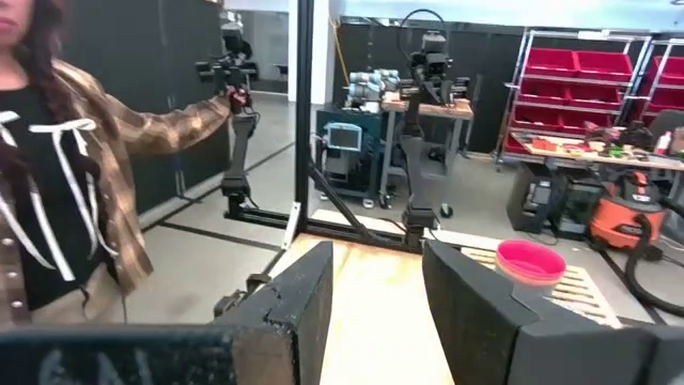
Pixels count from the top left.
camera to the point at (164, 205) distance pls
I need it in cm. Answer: Depth: 292.0 cm.
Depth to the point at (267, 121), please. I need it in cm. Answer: Approximately 555.8 cm.
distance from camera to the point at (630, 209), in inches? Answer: The depth is 101.9 in.
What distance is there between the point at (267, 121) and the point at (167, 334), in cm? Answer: About 577.5 cm, straight-line.
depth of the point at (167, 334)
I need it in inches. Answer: Approximately 1.3 in.
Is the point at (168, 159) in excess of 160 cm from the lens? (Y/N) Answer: Y.
